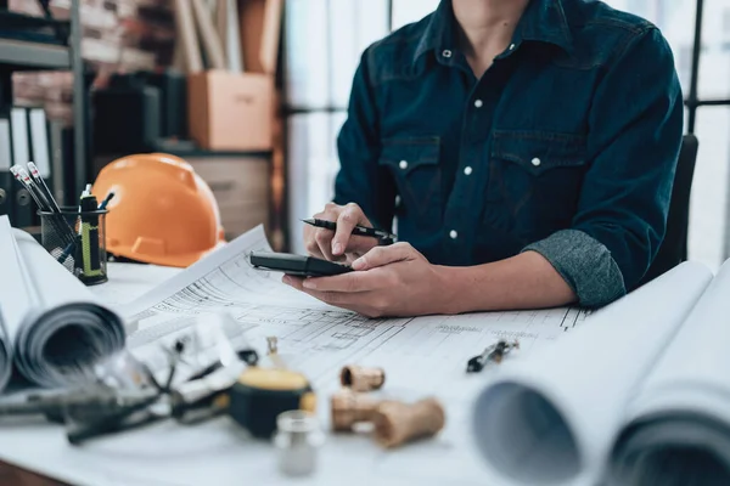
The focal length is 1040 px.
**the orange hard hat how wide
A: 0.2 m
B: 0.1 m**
A

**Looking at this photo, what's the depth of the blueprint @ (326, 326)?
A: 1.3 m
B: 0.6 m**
A

